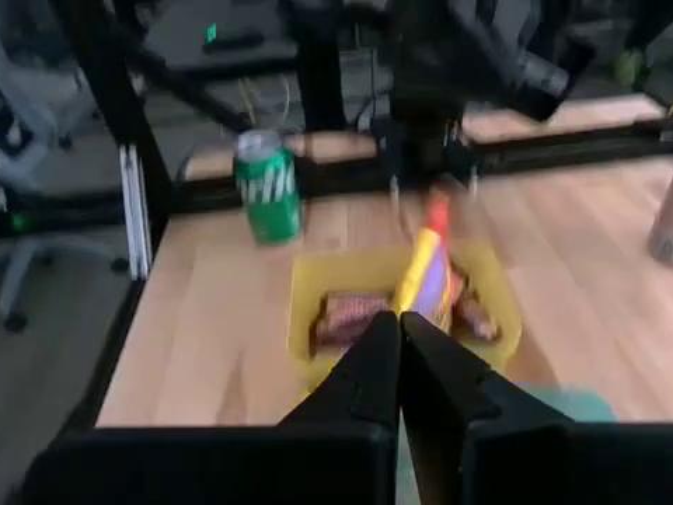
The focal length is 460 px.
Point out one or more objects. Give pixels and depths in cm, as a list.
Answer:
- yellow tray (309, 286): 44.4 cm

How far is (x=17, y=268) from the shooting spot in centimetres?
177.1

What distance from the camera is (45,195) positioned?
67.4cm

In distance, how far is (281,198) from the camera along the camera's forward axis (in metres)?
0.510

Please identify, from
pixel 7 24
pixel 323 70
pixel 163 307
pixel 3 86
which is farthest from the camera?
pixel 7 24

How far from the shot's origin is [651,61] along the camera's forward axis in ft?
8.849

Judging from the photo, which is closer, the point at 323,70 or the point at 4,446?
the point at 323,70

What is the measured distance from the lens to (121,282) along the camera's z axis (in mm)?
1809

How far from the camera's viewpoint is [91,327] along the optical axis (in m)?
1.645

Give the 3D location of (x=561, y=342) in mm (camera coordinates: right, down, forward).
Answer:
(208, 83, 407)

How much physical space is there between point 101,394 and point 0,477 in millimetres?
1183

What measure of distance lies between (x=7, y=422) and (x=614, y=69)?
3.406 metres

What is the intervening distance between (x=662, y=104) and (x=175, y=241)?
8.935 ft

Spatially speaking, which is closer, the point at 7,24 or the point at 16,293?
the point at 16,293

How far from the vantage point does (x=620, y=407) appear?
1.165 ft

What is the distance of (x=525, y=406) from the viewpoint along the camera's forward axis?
0.200ft

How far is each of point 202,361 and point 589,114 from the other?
2.232ft

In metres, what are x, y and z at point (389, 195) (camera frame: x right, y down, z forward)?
(0.072, -0.077, 0.611)
